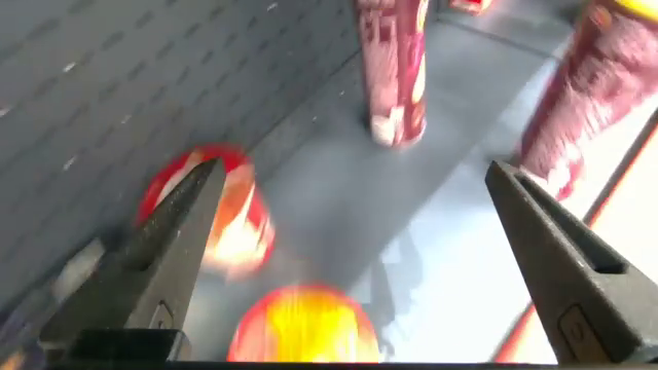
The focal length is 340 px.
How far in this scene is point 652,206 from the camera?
1.007 ft

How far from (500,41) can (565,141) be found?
29.5 cm

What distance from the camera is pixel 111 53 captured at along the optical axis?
0.722 feet

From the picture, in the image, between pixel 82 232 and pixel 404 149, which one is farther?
pixel 404 149

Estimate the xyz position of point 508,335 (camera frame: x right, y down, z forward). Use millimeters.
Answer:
(146, 118, 271)

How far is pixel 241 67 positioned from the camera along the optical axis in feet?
0.986

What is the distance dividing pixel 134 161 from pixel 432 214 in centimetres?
27.3

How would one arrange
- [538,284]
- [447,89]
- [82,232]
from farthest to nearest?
[447,89]
[82,232]
[538,284]

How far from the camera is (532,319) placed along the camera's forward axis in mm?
274

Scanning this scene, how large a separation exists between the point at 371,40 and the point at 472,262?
217mm

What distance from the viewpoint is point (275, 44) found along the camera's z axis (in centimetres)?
31.4

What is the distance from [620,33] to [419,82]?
17.4cm

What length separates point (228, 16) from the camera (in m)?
0.267

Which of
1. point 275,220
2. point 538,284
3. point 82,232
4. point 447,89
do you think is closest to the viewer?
point 538,284

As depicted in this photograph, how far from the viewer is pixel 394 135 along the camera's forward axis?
1.241 feet

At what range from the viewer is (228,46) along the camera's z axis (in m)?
0.281

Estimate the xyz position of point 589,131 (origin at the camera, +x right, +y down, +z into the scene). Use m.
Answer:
(0.162, -0.037, 0.206)

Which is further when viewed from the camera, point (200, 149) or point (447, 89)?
point (447, 89)

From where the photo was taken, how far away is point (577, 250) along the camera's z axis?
8.2 centimetres

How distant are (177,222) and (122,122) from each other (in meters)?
0.205

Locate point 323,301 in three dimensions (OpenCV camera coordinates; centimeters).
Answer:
(-0.3, 6.9, 21.0)

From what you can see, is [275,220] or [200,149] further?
[275,220]
